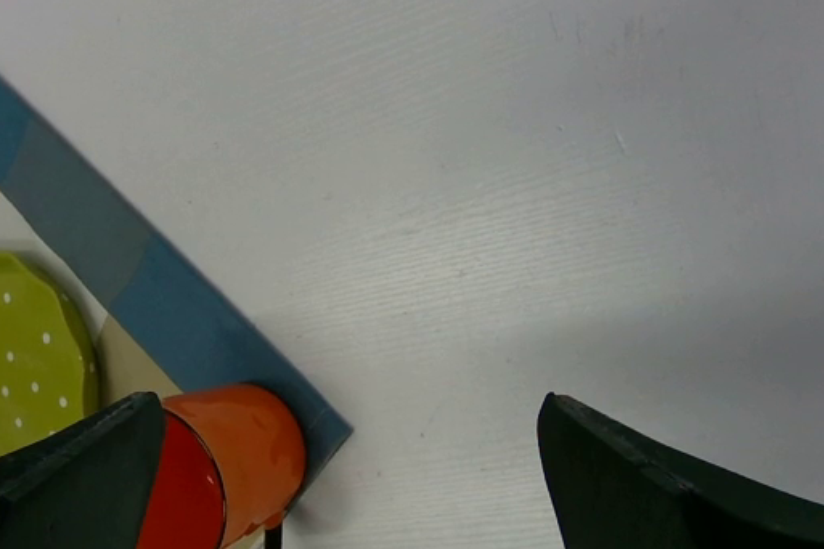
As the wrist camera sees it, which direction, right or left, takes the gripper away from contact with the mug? right
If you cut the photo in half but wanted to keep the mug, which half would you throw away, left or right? right
